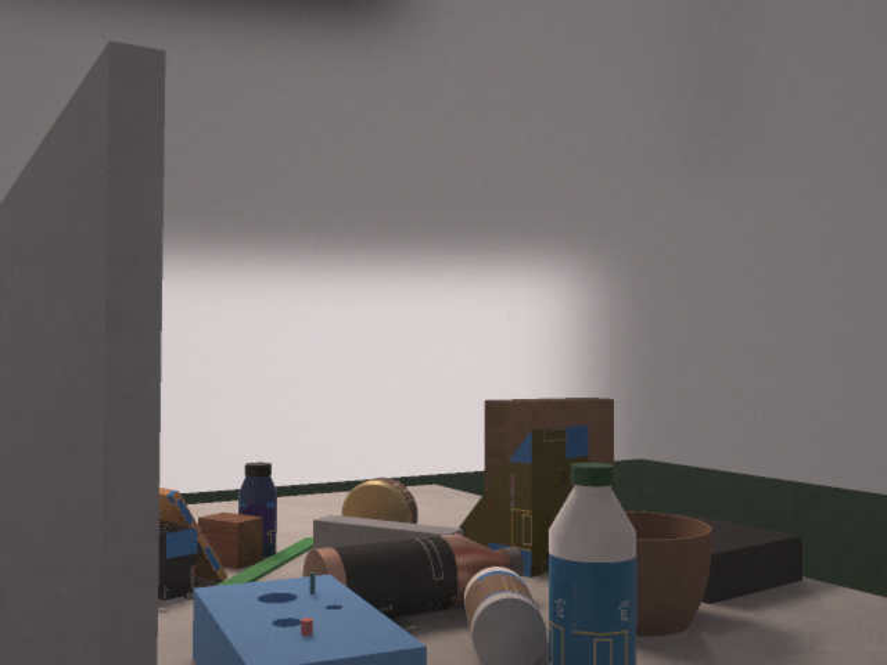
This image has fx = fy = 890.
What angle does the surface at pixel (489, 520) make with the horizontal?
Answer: ~90 deg.
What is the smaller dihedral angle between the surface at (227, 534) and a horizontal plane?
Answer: ~90 deg.
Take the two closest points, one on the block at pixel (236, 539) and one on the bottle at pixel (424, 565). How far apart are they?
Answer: ~8 inches.
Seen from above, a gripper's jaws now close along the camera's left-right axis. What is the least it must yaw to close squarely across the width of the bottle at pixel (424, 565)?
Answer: ~61 deg.
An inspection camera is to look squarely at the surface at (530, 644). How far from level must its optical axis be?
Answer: ~0 deg.
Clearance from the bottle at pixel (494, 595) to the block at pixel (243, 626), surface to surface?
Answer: ~3 inches.
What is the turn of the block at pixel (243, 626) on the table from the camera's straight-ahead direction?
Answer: ~25 deg.
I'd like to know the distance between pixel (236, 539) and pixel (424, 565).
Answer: ~11 inches.
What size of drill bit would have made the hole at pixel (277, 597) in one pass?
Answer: ~1 inch.
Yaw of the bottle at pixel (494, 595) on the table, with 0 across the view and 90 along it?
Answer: ~88 deg.
